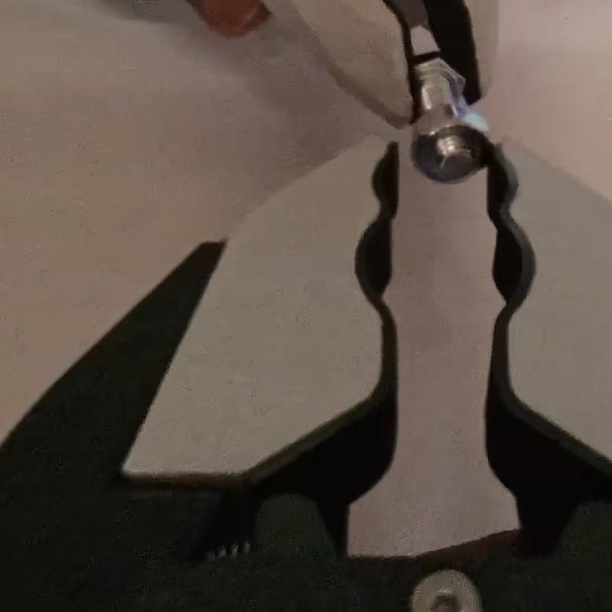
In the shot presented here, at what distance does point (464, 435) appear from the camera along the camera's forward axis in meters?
0.194

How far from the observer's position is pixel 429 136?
12.2 cm

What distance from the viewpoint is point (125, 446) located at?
7.4 cm

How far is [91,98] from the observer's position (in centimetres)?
22.4

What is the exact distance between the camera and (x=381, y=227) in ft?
0.324

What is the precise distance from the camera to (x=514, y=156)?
106mm

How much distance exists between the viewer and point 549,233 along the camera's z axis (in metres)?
0.088

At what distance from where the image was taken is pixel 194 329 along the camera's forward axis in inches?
3.33
